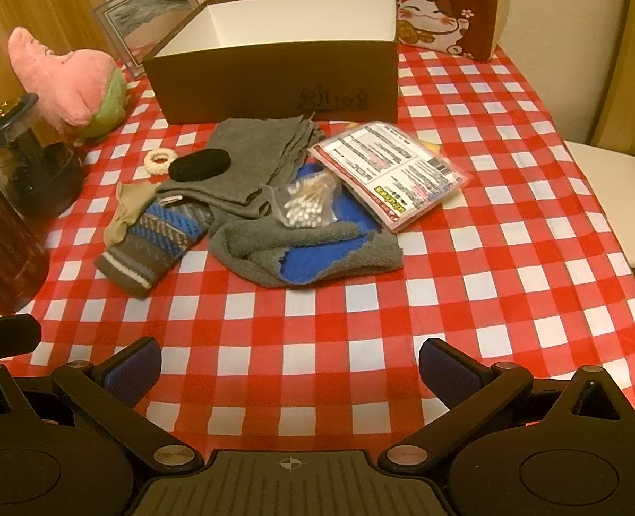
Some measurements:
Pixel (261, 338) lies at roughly 334 millimeters from the camera.
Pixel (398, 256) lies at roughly 336 millimeters from the camera.
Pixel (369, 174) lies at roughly 386 millimeters from the camera.
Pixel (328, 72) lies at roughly 443 millimeters from the camera.
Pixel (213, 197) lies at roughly 393 millimeters from the camera.
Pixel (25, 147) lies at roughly 384 millimeters from the camera.
